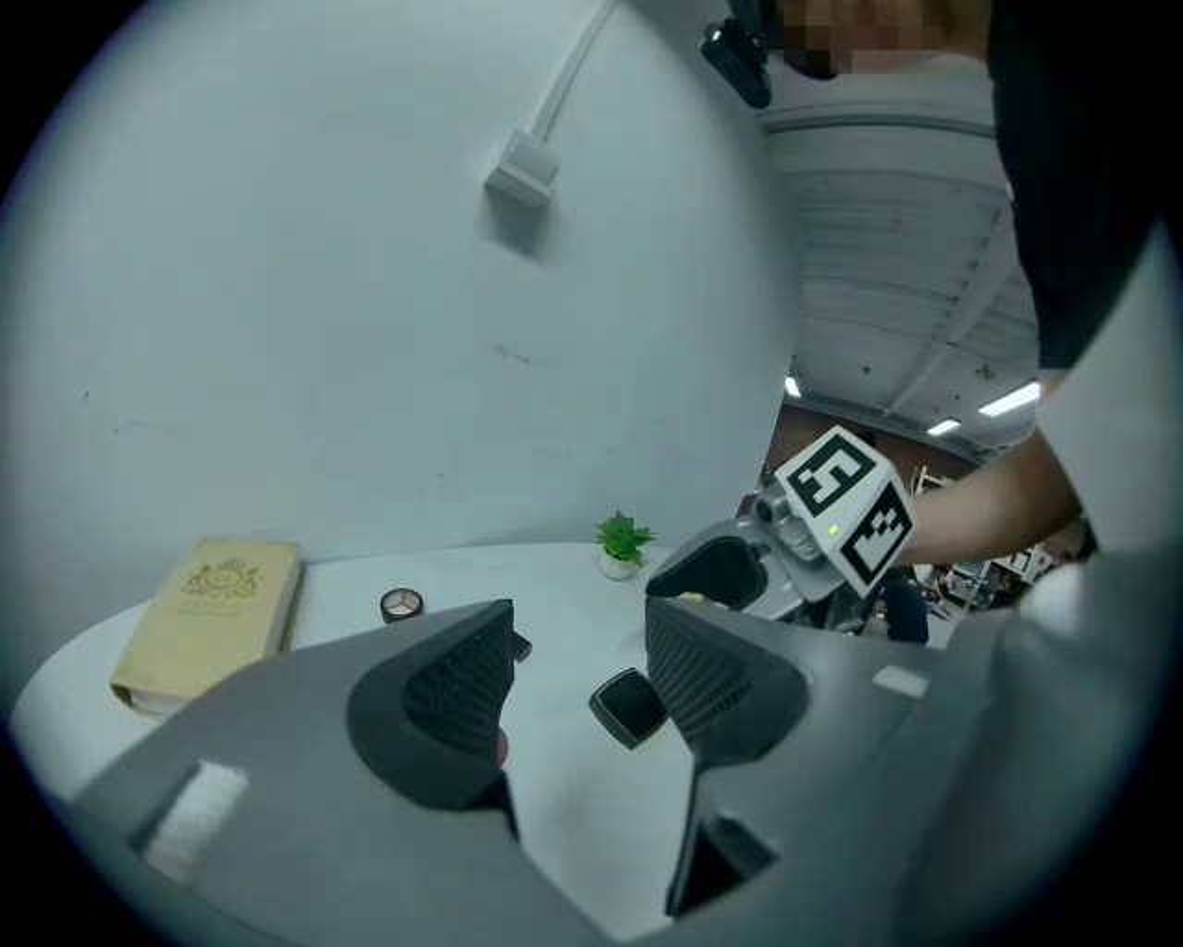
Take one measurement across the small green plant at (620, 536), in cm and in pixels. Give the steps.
True size ≈ 8.0 cm
Edge pixels: (598, 525), (641, 547)
Size in pixels = sqrt((641 - 598)^2 + (547 - 525)^2) = 48 px
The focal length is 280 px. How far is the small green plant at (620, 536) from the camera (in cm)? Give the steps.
Distance from the camera = focal length * true size / size in pixels = 280 * 8.0 / 48 = 46.7 cm
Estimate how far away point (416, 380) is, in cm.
31.5
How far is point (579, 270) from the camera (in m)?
0.41
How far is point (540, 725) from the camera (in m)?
0.20
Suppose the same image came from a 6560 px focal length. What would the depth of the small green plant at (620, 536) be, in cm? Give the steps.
Distance from the camera = focal length * true size / size in pixels = 6560 * 8.0 / 48 = 1093.3 cm
